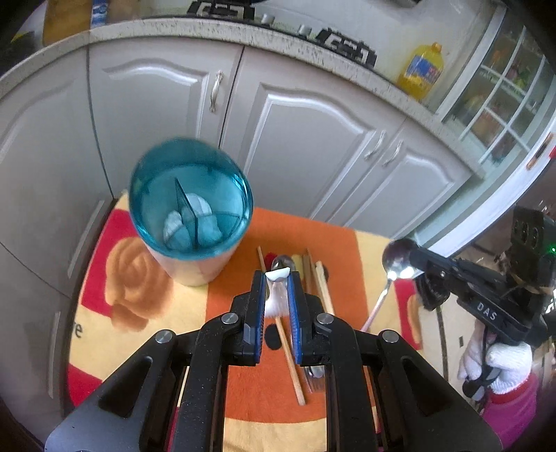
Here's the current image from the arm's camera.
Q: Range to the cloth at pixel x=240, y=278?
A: 0.286 m
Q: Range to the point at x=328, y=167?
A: 0.612 m
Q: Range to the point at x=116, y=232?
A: 0.256 m
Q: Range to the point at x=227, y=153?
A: 0.580 m
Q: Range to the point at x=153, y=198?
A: 0.196 m
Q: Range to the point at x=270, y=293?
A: 0.124 m
